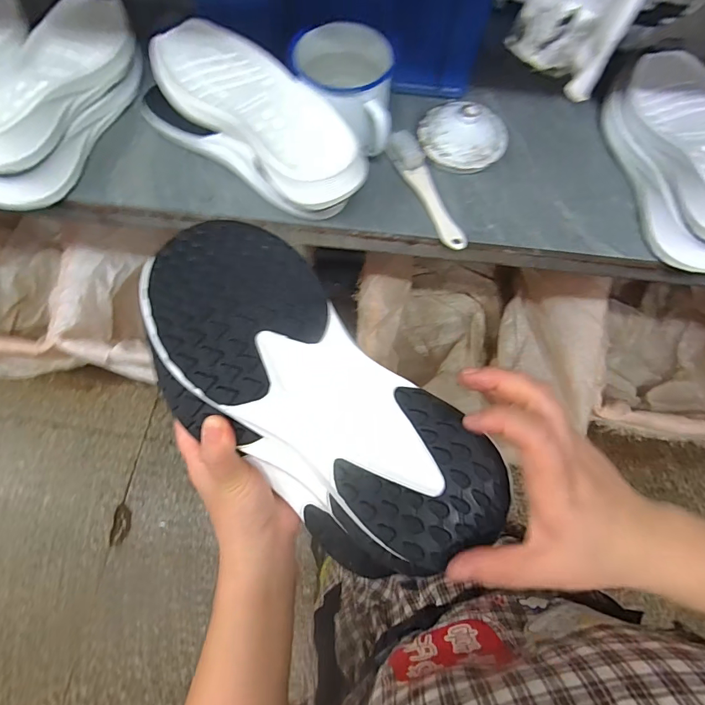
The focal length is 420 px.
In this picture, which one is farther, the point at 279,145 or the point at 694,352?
the point at 694,352

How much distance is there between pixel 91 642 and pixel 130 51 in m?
1.411

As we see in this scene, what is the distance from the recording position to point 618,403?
876 millimetres

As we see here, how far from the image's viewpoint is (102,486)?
50.70 inches

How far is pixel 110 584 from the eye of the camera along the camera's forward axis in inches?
47.96

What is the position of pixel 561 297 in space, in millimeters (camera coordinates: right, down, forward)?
(428, -112, 860)

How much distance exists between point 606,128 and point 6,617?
1.772m

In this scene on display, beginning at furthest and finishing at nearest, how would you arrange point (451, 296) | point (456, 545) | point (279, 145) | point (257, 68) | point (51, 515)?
point (51, 515)
point (451, 296)
point (257, 68)
point (279, 145)
point (456, 545)

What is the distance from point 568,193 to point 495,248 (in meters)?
0.118

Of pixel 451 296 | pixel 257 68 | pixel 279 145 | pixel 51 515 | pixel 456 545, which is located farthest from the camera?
pixel 51 515

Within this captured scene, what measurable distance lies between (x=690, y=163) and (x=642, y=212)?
0.068m

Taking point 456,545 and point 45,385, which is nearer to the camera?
point 456,545

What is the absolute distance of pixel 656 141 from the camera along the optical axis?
459 millimetres

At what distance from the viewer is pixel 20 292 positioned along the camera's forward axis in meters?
1.068

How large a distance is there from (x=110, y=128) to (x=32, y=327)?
804 millimetres

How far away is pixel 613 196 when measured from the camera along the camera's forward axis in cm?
49.5

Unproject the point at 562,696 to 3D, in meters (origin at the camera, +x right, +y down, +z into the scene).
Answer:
(0.089, 0.146, 0.178)

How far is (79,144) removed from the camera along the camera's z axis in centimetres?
47.7

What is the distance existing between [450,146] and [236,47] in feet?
0.881

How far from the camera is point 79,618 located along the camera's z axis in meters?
1.186

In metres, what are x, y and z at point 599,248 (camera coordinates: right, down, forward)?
(0.277, -0.117, 0.470)

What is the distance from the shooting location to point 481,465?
24.8 centimetres

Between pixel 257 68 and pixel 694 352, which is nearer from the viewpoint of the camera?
pixel 257 68
